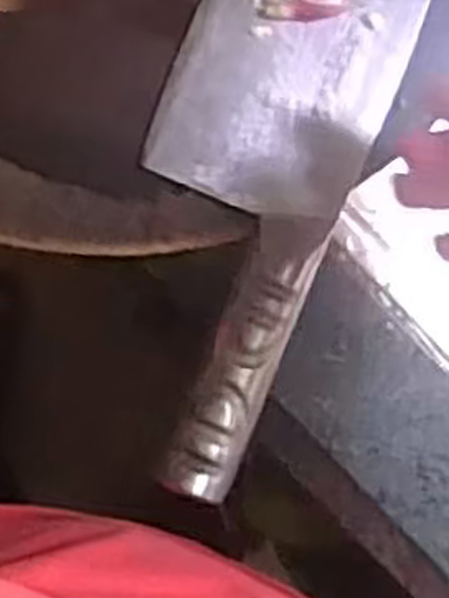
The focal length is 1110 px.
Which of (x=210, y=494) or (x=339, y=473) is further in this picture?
(x=339, y=473)

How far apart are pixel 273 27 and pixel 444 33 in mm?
73

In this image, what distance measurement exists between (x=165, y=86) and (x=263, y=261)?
7.7 cm

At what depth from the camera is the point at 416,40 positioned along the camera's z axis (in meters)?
0.431

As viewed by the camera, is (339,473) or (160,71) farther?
(339,473)

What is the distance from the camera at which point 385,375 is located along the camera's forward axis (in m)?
0.477

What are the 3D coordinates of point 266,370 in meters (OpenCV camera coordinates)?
(0.016, 0.027, 0.421)

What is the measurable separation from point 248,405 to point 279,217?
0.071 meters

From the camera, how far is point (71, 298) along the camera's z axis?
3.803 ft

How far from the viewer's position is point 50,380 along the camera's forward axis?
1.161m

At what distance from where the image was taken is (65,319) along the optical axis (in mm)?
1158

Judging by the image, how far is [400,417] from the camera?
1.571 ft

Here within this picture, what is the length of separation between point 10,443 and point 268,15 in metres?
0.823

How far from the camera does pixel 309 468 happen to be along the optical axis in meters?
0.489

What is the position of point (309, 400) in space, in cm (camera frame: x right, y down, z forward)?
(3.6, 4.2, 47.4)

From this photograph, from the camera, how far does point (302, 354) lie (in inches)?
18.60

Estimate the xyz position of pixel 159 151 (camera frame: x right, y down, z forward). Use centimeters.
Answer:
(-2.5, -5.6, 42.0)

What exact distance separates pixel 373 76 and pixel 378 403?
0.140 meters

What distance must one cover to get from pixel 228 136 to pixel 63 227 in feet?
0.236

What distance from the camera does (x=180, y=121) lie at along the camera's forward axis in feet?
1.378
